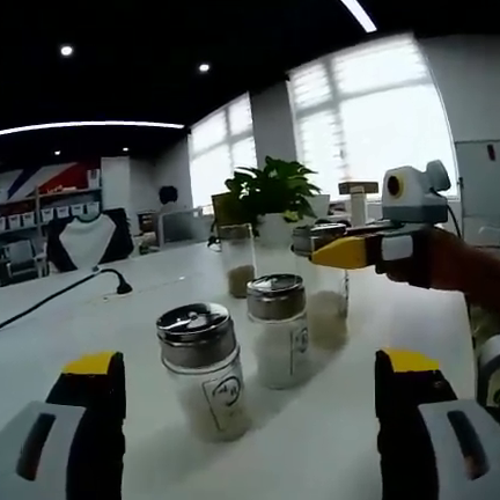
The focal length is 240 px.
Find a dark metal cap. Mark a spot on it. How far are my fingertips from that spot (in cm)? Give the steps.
Where the fingertips would meet: pixel (247, 342), depth ≈ 12.4 cm
Dark metal cap: pixel (276, 296), depth ≈ 16.6 cm
Ahead = object depth - fingertip depth = 16.6 - 12.4 = 4.2 cm
Right of the fingertips ≈ 1.9 cm
Down from the fingertips ≈ -1.7 cm
Straight-line distance = sqrt(ahead^2 + right^2 + down^2) = sqrt(4.2^2 + 1.9^2 + (-1.7)^2) = 4.9 cm
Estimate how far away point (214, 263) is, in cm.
74.3
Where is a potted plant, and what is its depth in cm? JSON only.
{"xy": [269, 198], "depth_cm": 96.1}
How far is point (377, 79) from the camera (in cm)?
177.7
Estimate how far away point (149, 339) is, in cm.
27.3
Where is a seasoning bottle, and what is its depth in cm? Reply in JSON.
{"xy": [196, 336], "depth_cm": 11.1}
